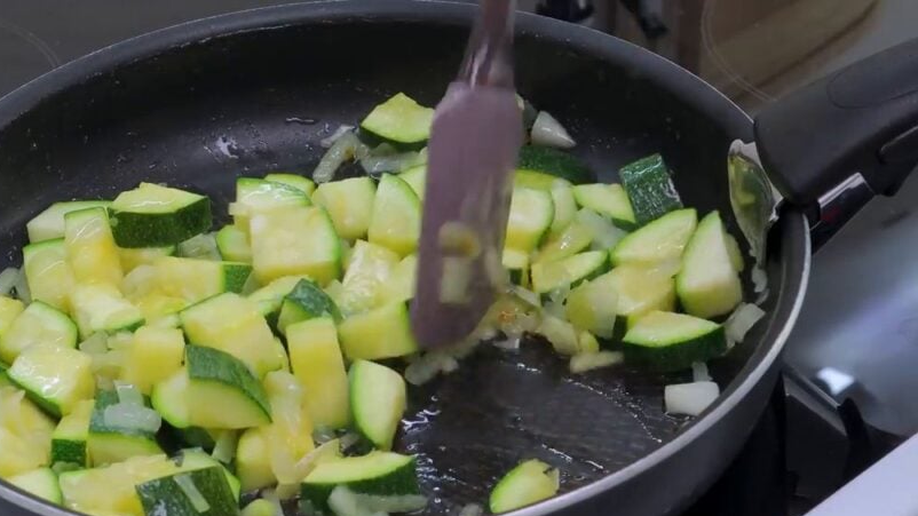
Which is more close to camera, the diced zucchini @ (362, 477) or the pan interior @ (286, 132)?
The diced zucchini.
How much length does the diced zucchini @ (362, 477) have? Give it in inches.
1.2 in.
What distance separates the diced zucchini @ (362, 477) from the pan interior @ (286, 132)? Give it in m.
0.188 m.
